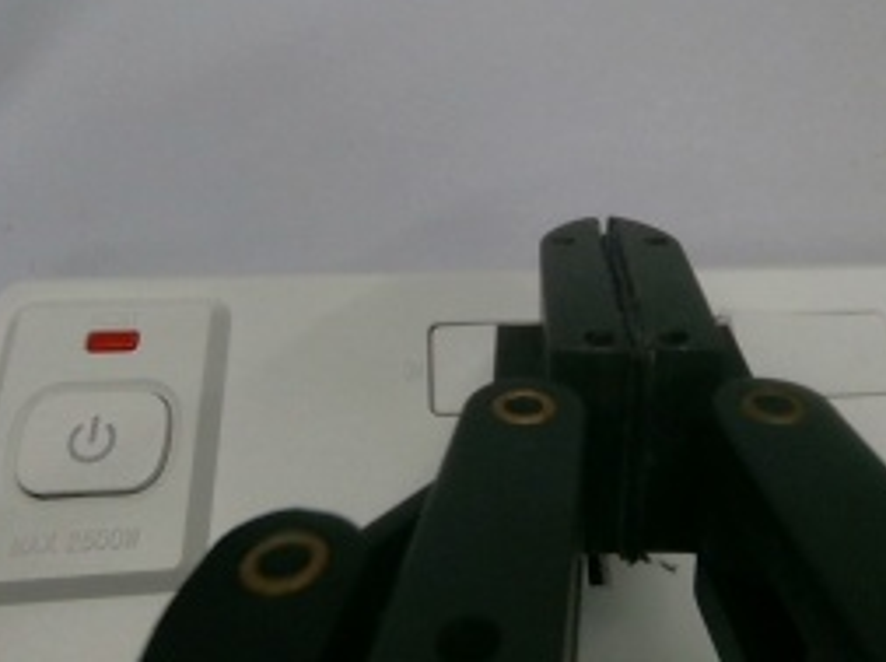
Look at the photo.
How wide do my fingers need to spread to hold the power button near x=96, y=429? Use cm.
1.8 cm
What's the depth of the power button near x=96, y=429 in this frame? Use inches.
3.8 in
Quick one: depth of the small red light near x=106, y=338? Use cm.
10.4 cm
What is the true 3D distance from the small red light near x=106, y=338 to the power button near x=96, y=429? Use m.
0.013 m
